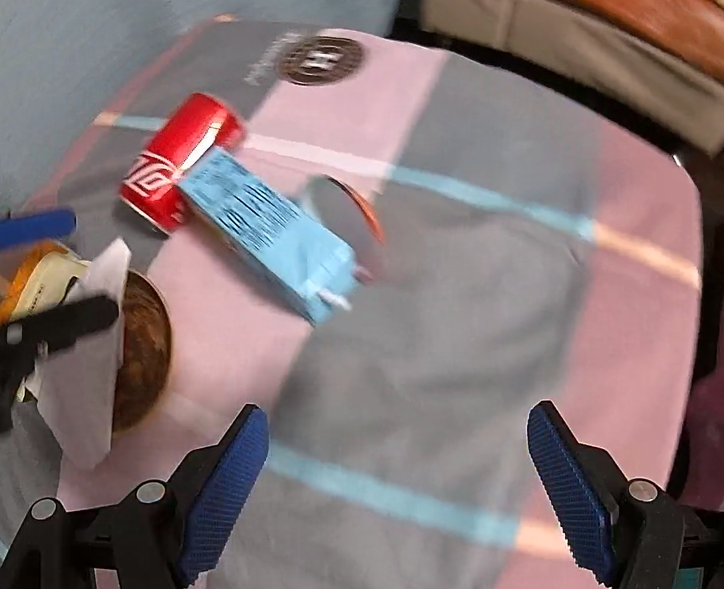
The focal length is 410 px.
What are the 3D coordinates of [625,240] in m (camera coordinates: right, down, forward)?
(0.190, -0.041, 0.251)

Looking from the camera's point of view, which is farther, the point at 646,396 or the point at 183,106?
the point at 183,106

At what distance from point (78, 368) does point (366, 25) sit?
0.85 metres

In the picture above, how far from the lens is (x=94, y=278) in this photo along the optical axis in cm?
21.0

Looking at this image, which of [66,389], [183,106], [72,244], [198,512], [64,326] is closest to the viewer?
[198,512]

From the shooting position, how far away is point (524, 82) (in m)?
0.32

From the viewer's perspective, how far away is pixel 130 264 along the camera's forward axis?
10.58 inches

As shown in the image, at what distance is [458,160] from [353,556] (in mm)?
269

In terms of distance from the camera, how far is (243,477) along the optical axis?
0.320ft

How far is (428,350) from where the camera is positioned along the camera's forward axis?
0.23 metres

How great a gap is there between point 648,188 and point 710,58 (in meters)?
0.73

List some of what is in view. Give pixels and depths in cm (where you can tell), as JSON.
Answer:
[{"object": "carton", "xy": [272, 230], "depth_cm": 21.4}, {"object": "thin red ring", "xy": [349, 208]}, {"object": "can", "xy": [179, 168], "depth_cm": 23.7}]

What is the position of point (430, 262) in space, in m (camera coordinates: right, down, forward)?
(0.042, -0.020, 0.253)

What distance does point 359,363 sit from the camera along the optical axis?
0.763 feet

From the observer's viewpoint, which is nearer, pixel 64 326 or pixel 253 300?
pixel 64 326

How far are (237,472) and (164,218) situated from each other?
0.677 feet

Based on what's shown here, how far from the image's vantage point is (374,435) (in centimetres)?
21.6

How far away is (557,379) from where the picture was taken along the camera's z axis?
0.22 metres
